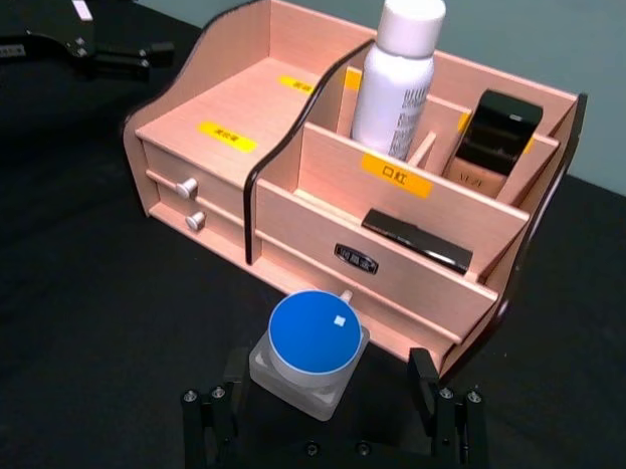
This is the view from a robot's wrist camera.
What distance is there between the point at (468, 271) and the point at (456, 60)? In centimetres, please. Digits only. 16.5
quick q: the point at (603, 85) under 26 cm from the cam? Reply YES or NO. NO
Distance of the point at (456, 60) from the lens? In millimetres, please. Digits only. 308
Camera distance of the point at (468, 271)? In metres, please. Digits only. 0.279
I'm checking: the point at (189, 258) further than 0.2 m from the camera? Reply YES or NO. YES
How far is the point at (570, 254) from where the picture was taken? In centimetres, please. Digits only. 36.7
